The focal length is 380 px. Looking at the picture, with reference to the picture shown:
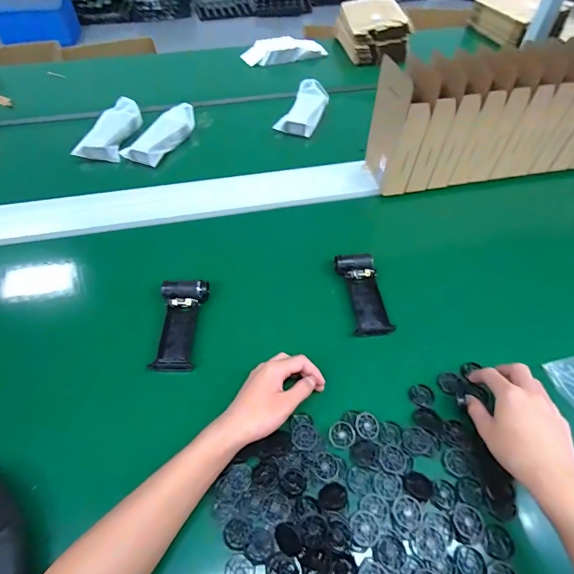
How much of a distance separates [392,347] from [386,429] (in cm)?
39.7

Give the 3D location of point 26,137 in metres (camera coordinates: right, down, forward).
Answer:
(-0.668, -0.384, 0.932)

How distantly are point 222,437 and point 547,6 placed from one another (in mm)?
1358

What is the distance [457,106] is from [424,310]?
0.42 m

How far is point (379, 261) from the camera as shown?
2.864 ft

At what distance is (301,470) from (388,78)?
2.147 feet

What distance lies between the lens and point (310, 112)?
928 millimetres

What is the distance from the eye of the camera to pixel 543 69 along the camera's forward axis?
25.52 inches

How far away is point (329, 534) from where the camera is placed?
41.5 centimetres

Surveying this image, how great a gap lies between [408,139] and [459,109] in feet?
0.31

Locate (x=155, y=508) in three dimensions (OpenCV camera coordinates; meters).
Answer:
(-0.133, 0.223, 0.390)

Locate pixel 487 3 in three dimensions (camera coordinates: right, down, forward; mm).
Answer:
(684, -969, 1286)

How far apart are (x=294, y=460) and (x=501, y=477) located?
0.24 m

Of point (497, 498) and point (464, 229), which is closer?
point (497, 498)

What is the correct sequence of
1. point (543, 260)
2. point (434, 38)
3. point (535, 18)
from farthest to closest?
point (434, 38) > point (535, 18) > point (543, 260)

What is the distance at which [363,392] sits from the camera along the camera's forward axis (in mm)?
854

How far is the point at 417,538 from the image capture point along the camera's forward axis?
426 millimetres

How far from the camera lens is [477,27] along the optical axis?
4.337 feet

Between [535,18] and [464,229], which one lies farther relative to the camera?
[535,18]

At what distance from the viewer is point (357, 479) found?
46.1 centimetres

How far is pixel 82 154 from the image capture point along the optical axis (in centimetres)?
83.4

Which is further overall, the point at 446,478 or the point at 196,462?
the point at 446,478

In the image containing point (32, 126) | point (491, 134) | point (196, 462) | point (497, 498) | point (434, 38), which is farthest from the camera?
point (434, 38)
